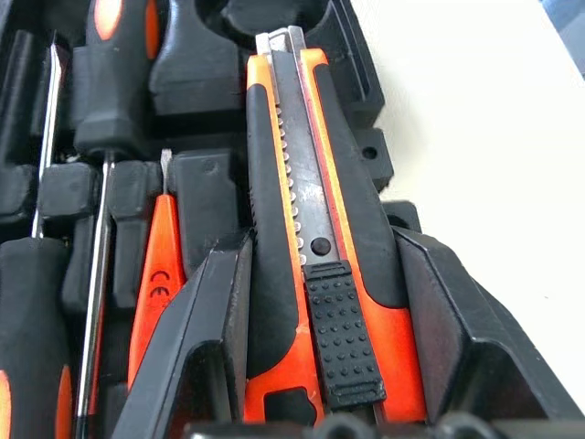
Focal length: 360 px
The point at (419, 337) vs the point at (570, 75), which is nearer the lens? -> The point at (419, 337) is the nearer one.
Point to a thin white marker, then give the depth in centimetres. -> I can't see the thin white marker here.
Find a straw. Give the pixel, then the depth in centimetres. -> The camera can't see the straw from here.
